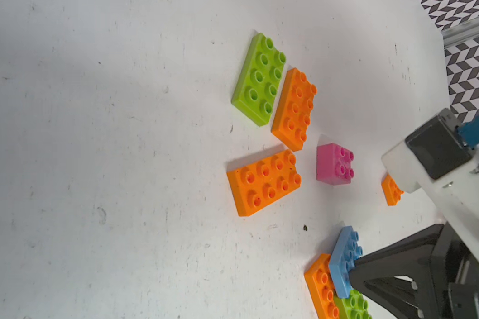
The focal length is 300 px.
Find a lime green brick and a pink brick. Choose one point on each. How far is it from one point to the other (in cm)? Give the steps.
Lime green brick: at (253, 99), depth ≈ 22.6 cm
Pink brick: at (335, 173), depth ≈ 28.3 cm
Gap across the image ≈ 9.0 cm
Depth gap = 28.3 - 22.6 = 5.7 cm
Straight-line distance = √(gap across the image² + depth gap²) = √(9.0² + 5.7²) = 10.7 cm
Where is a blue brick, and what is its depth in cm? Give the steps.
Location: (347, 252)
Edges: (335, 292), (353, 230)
Size in the image = √((353 - 335)² + (292 - 230)²) = 65 px
Real size ≈ 6.2 cm
Distance = focal length · real size / size in the image = 300 · 6.2 / 65 = 28.6 cm
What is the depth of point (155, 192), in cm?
17.6
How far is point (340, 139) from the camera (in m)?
0.34
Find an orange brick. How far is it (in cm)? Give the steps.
Location: (299, 92)
Edges: (286, 145), (303, 73)
Size in the image = √((303 - 286)² + (145 - 73)²) = 74 px
Real size ≈ 6.7 cm
Distance = focal length · real size / size in the image = 300 · 6.7 / 74 = 27.2 cm
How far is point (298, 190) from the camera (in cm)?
27.1
